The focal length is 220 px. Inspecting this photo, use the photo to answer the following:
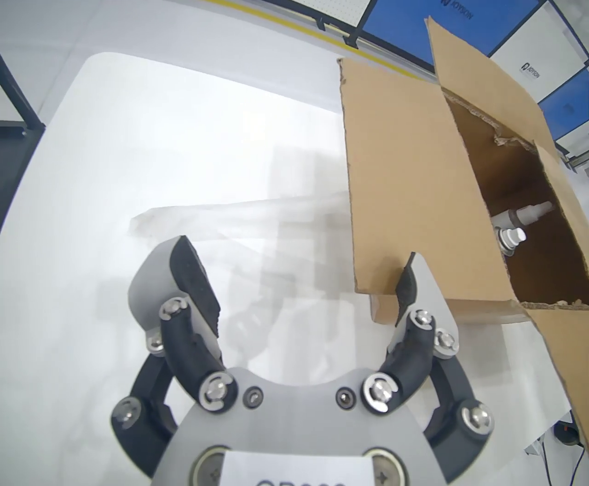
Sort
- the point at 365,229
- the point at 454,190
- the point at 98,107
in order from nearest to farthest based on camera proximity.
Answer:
the point at 365,229, the point at 454,190, the point at 98,107

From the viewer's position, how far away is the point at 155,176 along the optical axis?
0.247m

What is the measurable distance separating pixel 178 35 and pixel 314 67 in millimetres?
898

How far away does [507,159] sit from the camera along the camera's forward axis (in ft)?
1.028

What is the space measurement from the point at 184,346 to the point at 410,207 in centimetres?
14.1

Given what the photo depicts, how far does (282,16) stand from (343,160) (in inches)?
84.02

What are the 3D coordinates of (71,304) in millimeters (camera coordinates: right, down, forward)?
(-200, 54, 180)

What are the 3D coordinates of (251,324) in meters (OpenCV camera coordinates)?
(-0.051, 0.085, 0.228)

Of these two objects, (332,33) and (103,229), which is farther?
(332,33)

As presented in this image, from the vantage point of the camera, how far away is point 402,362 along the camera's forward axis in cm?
6.7

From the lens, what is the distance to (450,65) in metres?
0.247

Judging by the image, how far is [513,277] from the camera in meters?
0.338

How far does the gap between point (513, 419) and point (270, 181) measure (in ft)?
1.727

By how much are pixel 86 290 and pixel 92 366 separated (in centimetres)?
6.5

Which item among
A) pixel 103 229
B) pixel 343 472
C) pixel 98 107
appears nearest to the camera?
pixel 343 472

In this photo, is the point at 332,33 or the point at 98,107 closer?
the point at 98,107

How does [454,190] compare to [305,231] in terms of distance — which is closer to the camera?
[454,190]

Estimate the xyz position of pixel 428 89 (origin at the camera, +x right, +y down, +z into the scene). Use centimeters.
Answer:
(13.3, -16.0, 21.9)

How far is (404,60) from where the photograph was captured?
216.1 cm

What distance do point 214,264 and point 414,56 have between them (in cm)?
295.6

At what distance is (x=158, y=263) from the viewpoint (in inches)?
3.40

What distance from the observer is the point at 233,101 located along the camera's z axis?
12.88 inches

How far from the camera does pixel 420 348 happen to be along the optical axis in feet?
0.231
